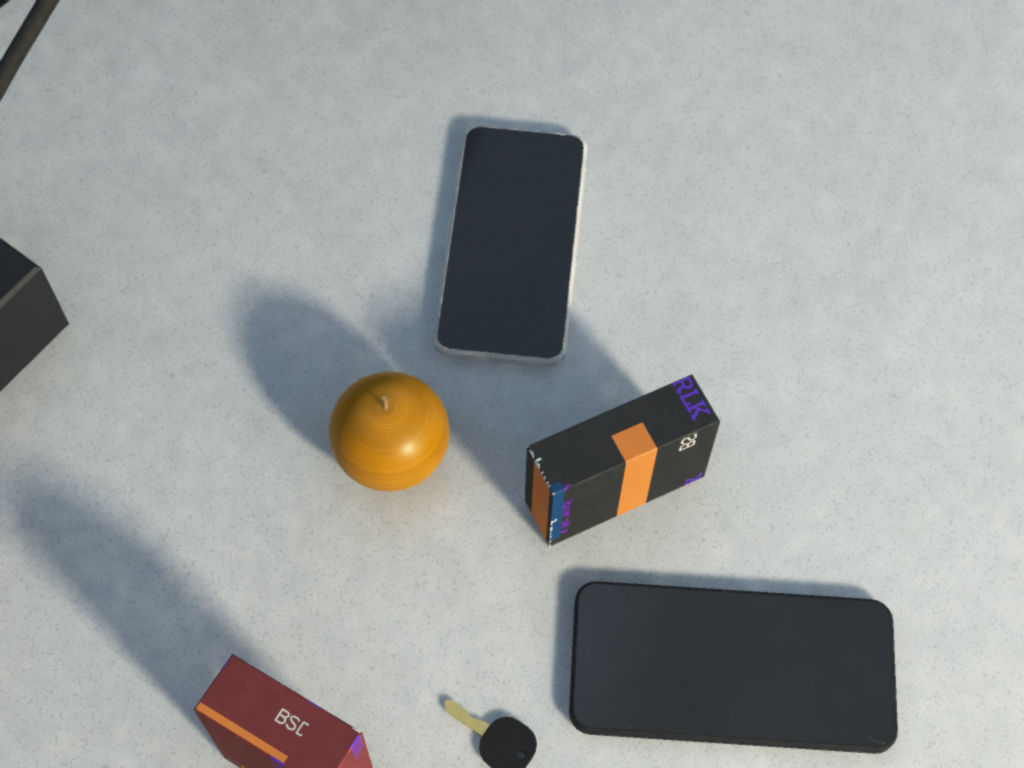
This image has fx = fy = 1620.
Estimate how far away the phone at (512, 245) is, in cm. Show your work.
Physical span ≈ 6.9 cm
Edge pixels: (448, 239), (576, 252)
Span in pixels = √((576 − 448)² + (252 − 239)²) = 129 px
Distance from the camera = focal length × physical span / span in pixels = 1620 × 6.9 / 129 = 86.7 cm
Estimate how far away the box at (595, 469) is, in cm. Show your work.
Physical span ≈ 10.4 cm
Edge pixels: (526, 501), (716, 416)
Span in pixels = √((716 − 526)² + (501 − 416)²) = 208 px
Distance from the camera = focal length × physical span / span in pixels = 1620 × 10.4 / 208 = 81.0 cm
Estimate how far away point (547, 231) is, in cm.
88.0
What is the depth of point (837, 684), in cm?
76.9
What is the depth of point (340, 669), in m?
0.779
